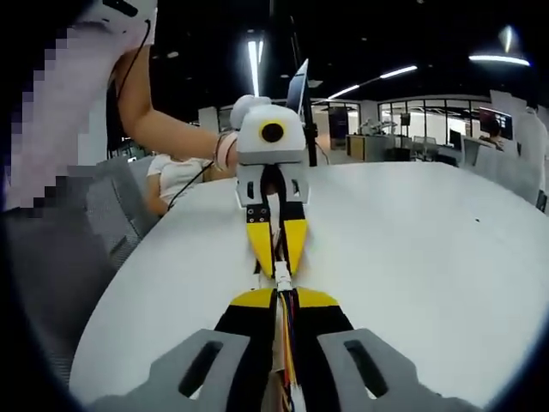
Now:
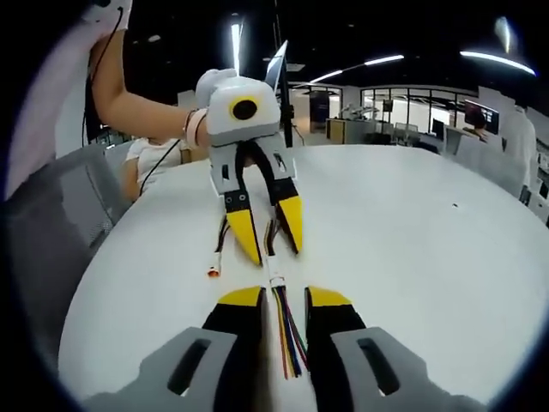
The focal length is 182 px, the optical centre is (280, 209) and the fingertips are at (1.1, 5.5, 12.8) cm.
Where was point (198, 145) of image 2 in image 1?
[228, 167]
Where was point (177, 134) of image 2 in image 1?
[206, 156]
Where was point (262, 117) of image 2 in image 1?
[287, 141]
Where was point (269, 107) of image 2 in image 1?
[294, 133]
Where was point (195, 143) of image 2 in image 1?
[225, 165]
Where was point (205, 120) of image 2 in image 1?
[235, 143]
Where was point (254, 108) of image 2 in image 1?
[281, 132]
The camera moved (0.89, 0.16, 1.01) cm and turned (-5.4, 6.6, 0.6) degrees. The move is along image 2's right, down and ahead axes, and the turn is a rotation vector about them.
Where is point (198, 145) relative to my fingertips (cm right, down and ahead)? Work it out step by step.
Match in image 1: (228, 167)
Lens distortion: too large to triangulate
Depth ≈ 21.8 cm
Right of the camera ≈ -11.2 cm
Down from the camera ≈ -8.8 cm
Offset = (right, down, depth) − fingertips = (-11.2, -8.8, 21.8) − (1.1, 5.5, 12.8) = (-12.3, -14.3, 9.0) cm
Between the fingers? no
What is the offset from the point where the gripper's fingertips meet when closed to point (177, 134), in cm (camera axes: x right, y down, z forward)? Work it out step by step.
Match in image 1: (206, 156)
Lens distortion: too large to triangulate
Depth ≈ 22.5 cm
Right of the camera ≈ -15.6 cm
Down from the camera ≈ -11.4 cm
Offset = (right, down, depth) − fingertips = (-15.6, -11.4, 22.5) − (1.1, 5.5, 12.8) = (-16.7, -16.9, 9.7) cm
Between the fingers? no
